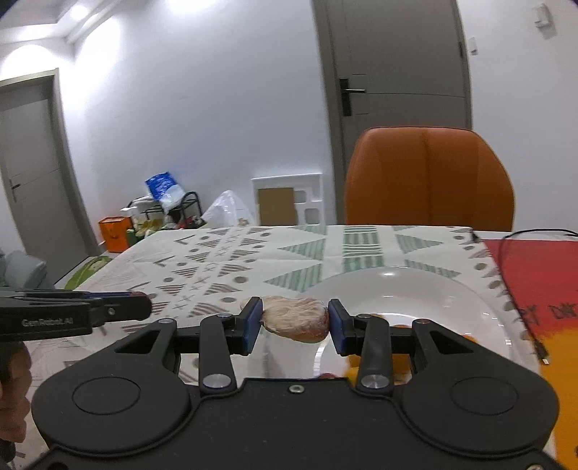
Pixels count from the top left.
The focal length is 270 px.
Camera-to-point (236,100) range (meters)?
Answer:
1.54
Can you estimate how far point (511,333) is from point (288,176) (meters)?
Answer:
1.59
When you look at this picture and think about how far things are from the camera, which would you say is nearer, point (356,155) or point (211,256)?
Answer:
point (211,256)
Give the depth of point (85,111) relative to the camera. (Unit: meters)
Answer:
1.77
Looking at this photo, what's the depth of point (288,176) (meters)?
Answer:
1.68
